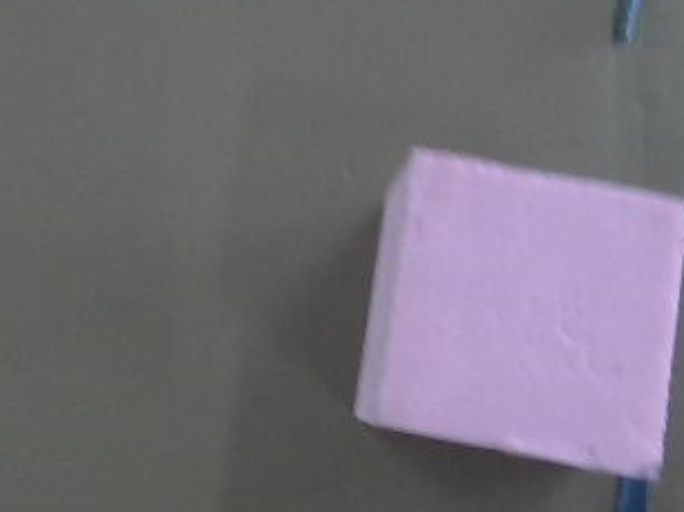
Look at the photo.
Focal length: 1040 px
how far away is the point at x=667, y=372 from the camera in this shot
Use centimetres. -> The depth is 22.8 cm.
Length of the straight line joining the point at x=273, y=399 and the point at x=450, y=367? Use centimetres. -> That's roughly 7.1 cm.
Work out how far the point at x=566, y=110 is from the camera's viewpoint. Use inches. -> About 11.5 in from the camera.
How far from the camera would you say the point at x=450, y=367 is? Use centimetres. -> Approximately 22.4 cm.
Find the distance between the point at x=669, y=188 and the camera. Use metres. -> Around 0.293 m.
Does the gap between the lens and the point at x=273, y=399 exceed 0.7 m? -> no
